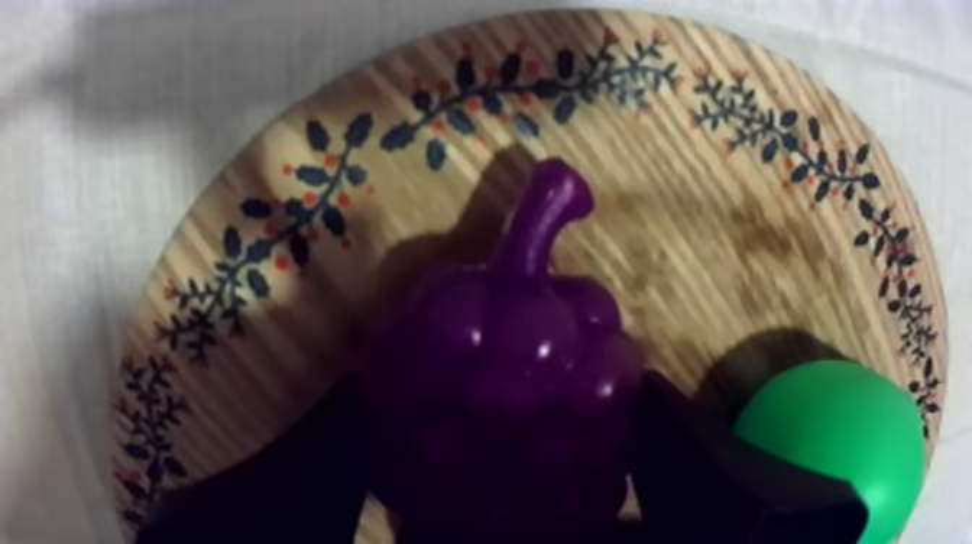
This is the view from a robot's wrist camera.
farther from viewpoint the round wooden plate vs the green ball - The round wooden plate.
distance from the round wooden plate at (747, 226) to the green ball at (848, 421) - 6.7 cm.
